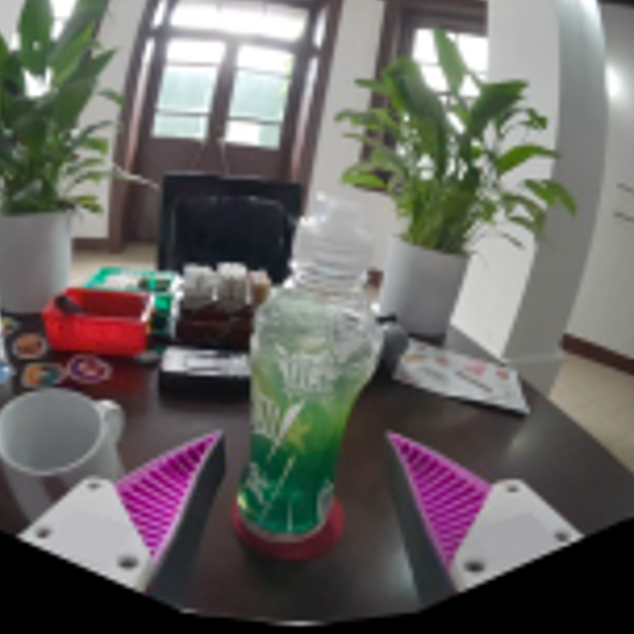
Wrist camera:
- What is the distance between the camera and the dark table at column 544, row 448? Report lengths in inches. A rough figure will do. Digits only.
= 14
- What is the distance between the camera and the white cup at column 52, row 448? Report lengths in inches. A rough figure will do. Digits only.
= 8
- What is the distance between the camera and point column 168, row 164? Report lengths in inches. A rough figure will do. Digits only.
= 126
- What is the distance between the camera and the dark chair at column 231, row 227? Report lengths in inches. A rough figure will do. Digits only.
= 37
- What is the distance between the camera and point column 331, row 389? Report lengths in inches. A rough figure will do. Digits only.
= 7
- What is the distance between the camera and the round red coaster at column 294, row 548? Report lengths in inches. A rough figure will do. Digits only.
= 9
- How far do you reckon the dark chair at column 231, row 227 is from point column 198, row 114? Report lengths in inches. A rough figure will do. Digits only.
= 114
